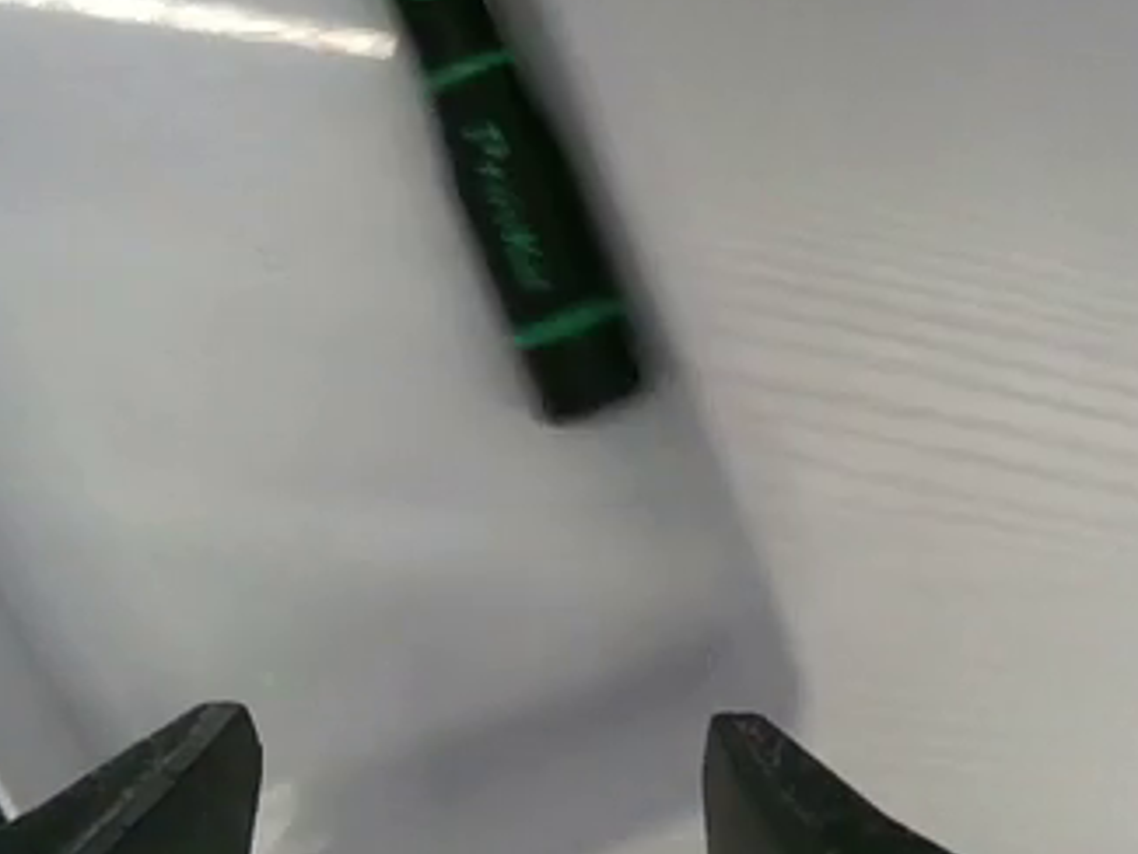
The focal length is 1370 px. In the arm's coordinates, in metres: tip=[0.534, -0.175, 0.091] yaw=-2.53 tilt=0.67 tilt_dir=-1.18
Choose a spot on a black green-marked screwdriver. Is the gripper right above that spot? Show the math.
Black green-marked screwdriver: pixel (561, 299)
Where the gripper would land: (430, 613)
Error right in the image ≈ 0.017 m
Error up in the image ≈ 0.045 m
Image right, in the arm's axes = (cos(yaw), sin(yaw)) = (cos(-2.53), sin(-2.53)) = (-0.819, -0.574)
Image up, in the arm's axes = (-sin(yaw), cos(yaw)) = (0.574, -0.819)
Move = error right * image right + error up * image up = 0.017 * (-0.819, -0.574) + 0.045 * (0.574, -0.819) = (0.012, -0.047) m
Target = tip + move = (0.534, -0.175) + (0.012, -0.047) = (0.546, -0.222) m
Distance to move = sqrt(0.012^2 + (-0.047)^2) = 0.049 m
Lined up (within 0.02 m)? 0.049 >= 0.02, so no
